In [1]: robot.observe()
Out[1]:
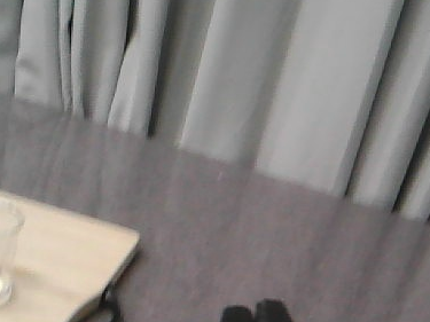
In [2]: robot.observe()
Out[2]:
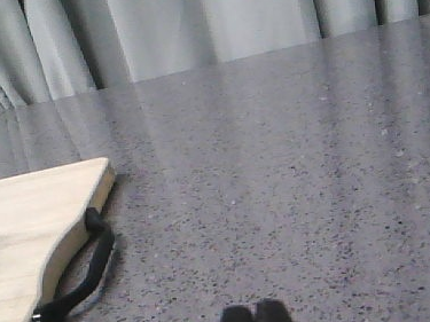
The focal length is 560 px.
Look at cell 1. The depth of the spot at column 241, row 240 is 58.7 cm.
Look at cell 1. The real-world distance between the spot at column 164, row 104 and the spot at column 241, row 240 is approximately 29.5 cm.
